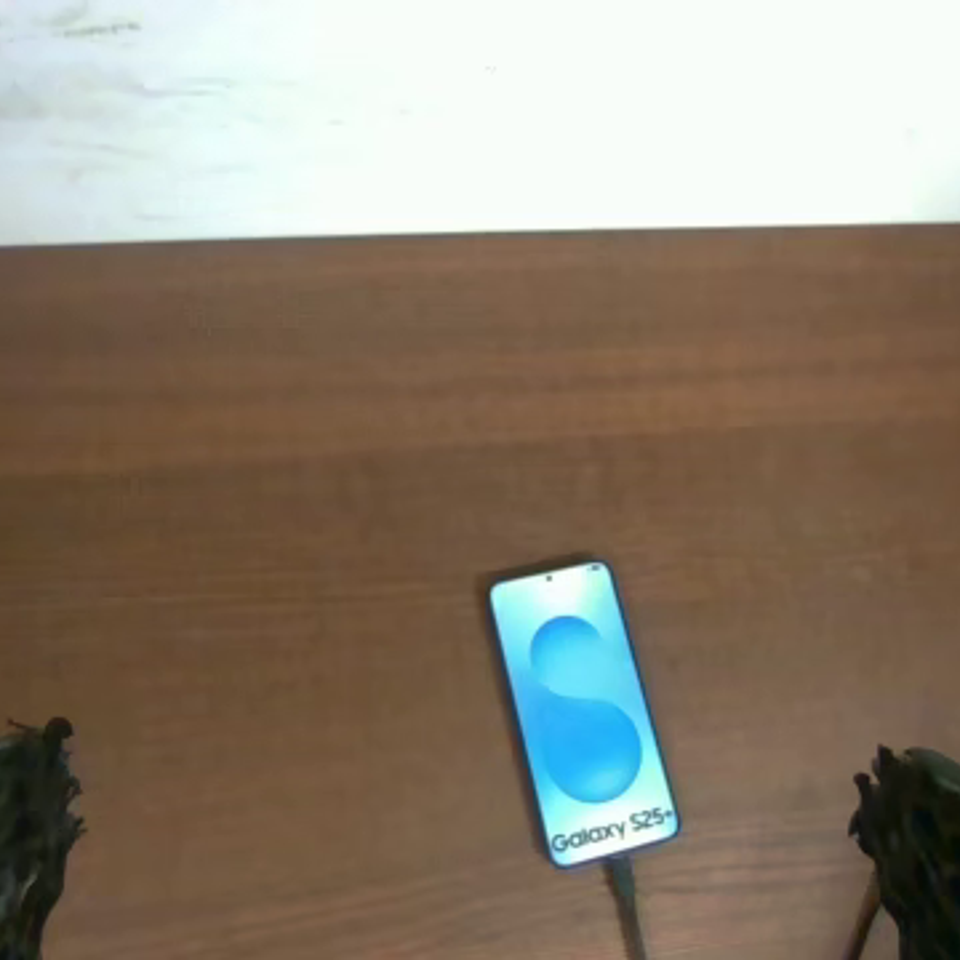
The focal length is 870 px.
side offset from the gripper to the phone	right: 5.6 cm
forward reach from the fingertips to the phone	29.9 cm
